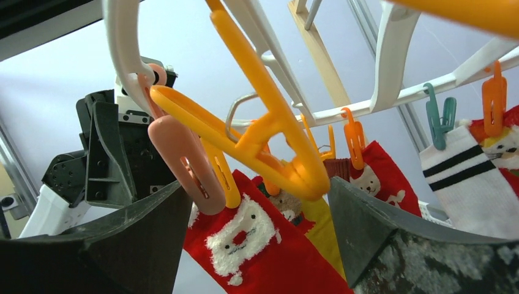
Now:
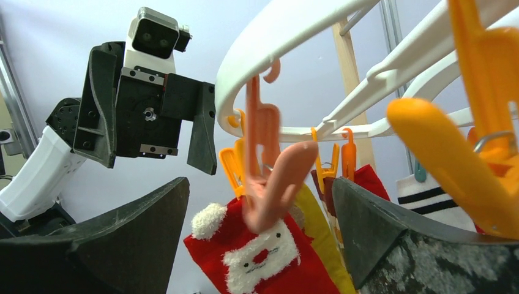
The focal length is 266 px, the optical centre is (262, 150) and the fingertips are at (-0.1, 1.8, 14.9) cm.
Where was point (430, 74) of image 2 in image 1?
[382, 26]
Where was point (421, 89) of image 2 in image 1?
[382, 53]
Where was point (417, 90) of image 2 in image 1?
[379, 57]
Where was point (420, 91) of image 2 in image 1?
[382, 58]
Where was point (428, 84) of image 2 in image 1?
[386, 41]
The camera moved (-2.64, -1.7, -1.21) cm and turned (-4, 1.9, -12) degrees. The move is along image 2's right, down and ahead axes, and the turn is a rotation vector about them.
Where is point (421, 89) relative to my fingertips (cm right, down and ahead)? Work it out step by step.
Same point in image 1: (382, 53)
Lens distortion: small
Corrected for the turn = (382, 53) rotated by (4, -1.9, 12) degrees = (394, 60)
Shift in y = 60 - 89 = -29 px
Pixels from centre = 60 - 150 = -90 px
Depth = (focal length · move down - pixels from centre · move ahead) / shift = (266 · (-1.7) - (-90) · (-1.21)) / (-29) = (-452.2 - 108.9) / (-29) = -561.1 / (-29) = 19.3 cm
Right of the camera ≈ 11.7 cm
Down from the camera ≈ -4.4 cm
Offset = (right, down, depth) - fingertips = (11.7, -4.4, 19.3) - (-0.1, 1.8, 14.9) = (11.8, -6.2, 4.4) cm
Between the fingers? no
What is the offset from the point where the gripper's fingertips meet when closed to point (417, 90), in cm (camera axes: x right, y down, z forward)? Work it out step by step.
Same point in image 1: (379, 57)
Lens distortion: small
Corrected for the turn = (379, 57) rotated by (4, -1.9, 12) degrees = (390, 63)
Shift in x = 390 - 417 = -27 px
Pixels from centre = 390 - 262 = 128 px
Depth = (focal length · move right - pixels from centre · move ahead) / shift = (266 · (-2.64) - 128 · (-1.21)) / (-27) = (-702.24 - (-154.88)) / (-27) = -547.36 / (-27) = 20.3 cm
Right of the camera ≈ 12.0 cm
Down from the camera ≈ -4.6 cm
Offset = (right, down, depth) - fingertips = (12.0, -4.6, 20.3) - (-0.1, 1.8, 14.9) = (12.1, -6.4, 5.4) cm
Between the fingers? no
